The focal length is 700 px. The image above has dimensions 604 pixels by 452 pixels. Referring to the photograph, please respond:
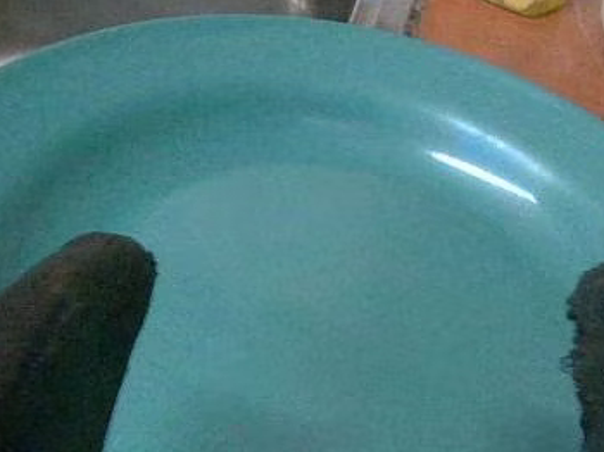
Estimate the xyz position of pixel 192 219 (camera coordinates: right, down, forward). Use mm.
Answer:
(-31, -2, 195)

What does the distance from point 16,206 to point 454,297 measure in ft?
0.376

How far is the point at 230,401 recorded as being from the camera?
15.5cm

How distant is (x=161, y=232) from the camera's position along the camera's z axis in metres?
0.189

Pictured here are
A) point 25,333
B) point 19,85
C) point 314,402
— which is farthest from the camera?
point 19,85

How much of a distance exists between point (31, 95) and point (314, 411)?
0.113 m

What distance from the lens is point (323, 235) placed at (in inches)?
7.83

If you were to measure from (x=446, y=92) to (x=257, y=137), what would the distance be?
0.219 feet

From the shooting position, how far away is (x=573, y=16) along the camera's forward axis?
1.287 feet

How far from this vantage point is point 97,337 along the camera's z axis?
81 millimetres

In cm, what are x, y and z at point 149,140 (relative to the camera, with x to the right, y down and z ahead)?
(-4.5, -2.5, 20.3)

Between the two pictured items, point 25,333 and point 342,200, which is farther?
point 342,200

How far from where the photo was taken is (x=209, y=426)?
149 millimetres

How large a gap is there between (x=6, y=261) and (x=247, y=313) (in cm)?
5.8

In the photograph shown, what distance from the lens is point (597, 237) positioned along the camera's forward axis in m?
0.204

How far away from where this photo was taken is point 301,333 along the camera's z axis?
17.2 cm

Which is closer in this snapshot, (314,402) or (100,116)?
(314,402)

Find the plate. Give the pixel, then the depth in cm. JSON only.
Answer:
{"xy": [330, 290], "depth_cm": 18.4}
